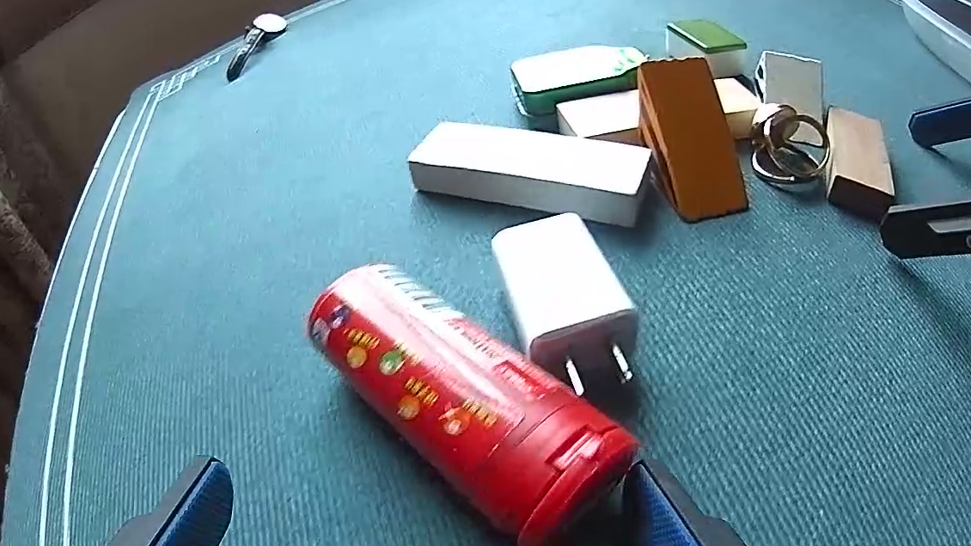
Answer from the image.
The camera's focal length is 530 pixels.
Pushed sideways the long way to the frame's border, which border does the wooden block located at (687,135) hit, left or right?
left
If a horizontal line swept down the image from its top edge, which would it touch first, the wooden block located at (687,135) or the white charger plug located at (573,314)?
the wooden block
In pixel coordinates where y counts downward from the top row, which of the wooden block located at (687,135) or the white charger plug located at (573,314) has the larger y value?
the white charger plug
